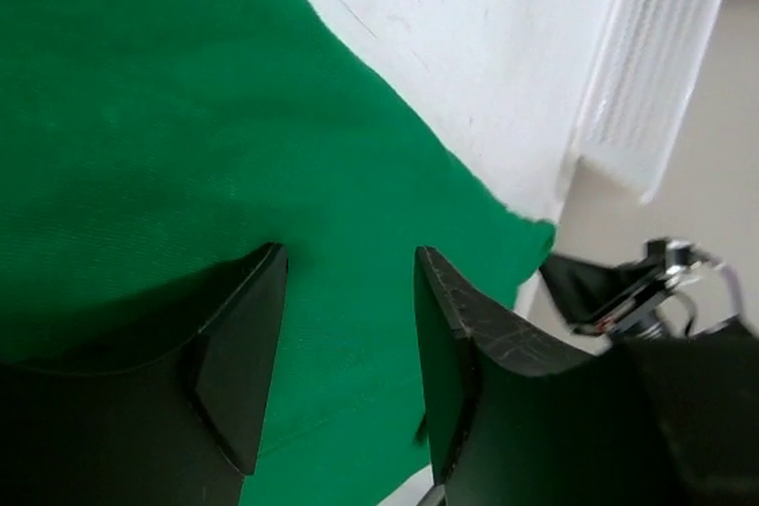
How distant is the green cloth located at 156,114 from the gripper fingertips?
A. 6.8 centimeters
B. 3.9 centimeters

A

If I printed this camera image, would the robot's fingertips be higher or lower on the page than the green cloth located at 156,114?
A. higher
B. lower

B

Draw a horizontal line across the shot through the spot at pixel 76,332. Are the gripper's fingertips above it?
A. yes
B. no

A

